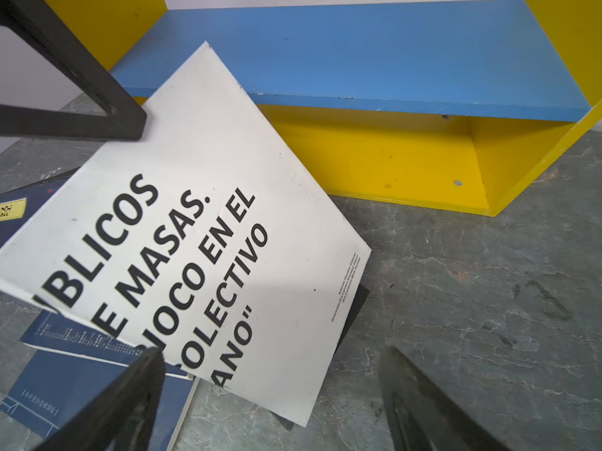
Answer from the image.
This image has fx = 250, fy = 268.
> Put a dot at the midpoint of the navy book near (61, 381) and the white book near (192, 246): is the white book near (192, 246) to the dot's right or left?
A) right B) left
A
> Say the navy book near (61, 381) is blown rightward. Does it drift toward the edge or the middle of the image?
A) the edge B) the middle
B
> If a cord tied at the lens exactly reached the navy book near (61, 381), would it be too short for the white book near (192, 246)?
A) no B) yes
A
